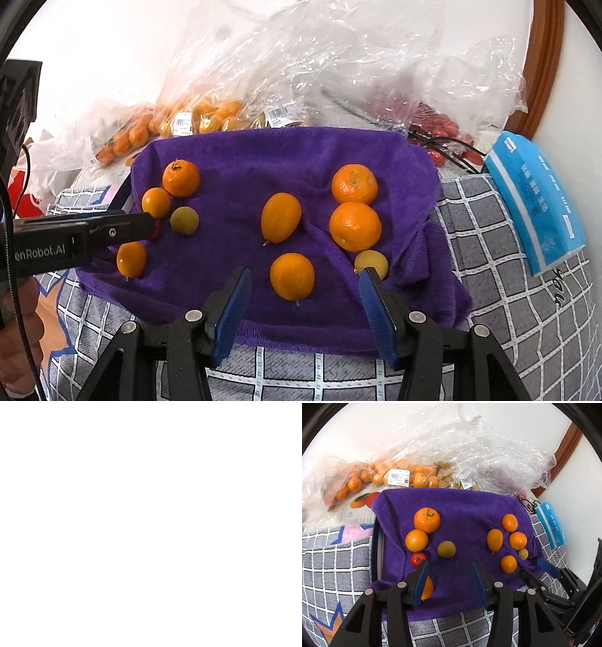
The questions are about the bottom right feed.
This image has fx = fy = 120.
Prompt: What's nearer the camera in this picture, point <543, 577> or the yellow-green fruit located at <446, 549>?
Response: the yellow-green fruit located at <446, 549>

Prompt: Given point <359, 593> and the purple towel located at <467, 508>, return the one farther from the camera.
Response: the purple towel located at <467, 508>

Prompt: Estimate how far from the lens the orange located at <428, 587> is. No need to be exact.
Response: 0.13 metres

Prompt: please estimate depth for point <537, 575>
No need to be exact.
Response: 0.18 metres

